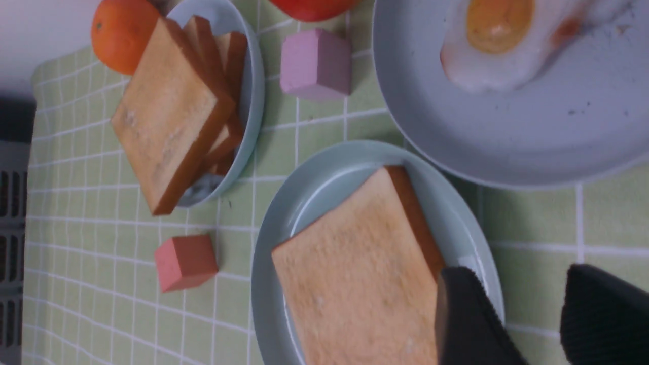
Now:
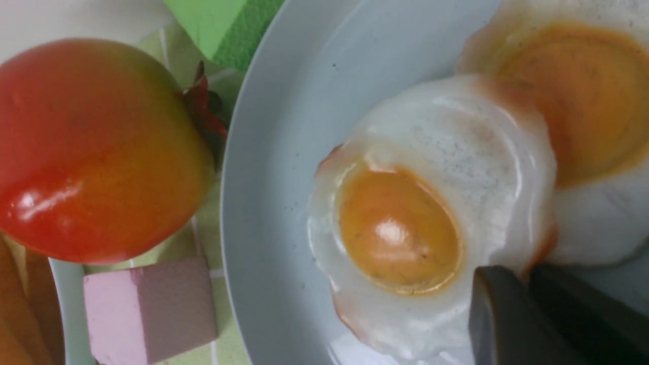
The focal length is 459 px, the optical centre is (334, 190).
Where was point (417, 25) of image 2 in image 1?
out of view
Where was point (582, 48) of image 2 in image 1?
out of view
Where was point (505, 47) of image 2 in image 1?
out of view
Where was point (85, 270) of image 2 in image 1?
[264, 63]
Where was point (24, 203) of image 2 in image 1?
out of view
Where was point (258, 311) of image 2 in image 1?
[384, 64]
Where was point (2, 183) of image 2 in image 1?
out of view
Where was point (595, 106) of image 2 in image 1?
out of view
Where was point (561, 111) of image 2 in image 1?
out of view
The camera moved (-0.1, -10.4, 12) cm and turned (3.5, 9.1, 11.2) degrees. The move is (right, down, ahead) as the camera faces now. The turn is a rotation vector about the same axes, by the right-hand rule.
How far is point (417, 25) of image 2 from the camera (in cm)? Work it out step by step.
In image 1: out of view, so can't triangulate
Depth ≈ 13.8 cm
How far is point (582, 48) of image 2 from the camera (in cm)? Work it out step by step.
In image 1: out of view, so can't triangulate
Depth ≈ 10.5 cm
